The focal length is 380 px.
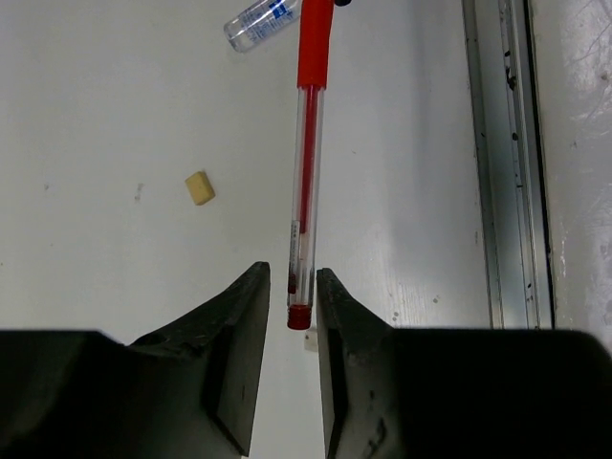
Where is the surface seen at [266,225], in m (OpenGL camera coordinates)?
(-0.043, 0.008, -0.406)

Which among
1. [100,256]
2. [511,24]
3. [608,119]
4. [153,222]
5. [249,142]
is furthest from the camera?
[100,256]

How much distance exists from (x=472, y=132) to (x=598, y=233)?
0.13 meters

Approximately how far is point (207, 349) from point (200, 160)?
0.39 metres

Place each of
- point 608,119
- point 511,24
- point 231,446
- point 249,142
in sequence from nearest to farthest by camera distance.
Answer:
point 231,446 → point 608,119 → point 511,24 → point 249,142

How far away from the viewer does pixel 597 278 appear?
0.985 ft

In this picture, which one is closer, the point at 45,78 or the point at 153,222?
the point at 153,222

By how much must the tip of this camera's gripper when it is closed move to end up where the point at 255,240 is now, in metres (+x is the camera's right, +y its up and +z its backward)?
(-0.049, 0.008, -0.262)

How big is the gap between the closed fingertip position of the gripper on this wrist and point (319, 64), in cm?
7.8

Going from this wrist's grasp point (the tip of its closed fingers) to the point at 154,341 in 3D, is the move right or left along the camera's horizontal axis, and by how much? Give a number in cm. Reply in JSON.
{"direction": "left", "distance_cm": 2.4}

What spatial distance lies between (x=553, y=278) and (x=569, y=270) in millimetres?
14

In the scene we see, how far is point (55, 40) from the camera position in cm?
51.1

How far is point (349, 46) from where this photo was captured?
1.214ft

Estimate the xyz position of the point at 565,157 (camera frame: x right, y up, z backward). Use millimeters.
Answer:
(214, 62, -306)

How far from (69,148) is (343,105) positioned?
1.260ft

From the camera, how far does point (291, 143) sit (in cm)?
39.4

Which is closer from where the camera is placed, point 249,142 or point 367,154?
point 367,154

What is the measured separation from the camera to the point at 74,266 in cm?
50.9

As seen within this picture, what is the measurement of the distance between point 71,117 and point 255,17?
0.992 feet

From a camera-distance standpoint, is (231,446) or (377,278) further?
(377,278)

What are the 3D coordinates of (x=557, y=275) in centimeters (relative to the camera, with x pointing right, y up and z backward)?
(21.1, -3.6, -31.3)

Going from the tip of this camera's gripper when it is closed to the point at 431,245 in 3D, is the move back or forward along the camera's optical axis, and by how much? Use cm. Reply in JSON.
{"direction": "forward", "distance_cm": 19.9}

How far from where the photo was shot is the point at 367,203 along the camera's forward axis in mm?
368

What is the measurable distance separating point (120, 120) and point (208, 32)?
0.520 feet

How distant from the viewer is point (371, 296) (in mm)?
369

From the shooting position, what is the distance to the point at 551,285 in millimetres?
325

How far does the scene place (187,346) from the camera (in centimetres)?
6.9
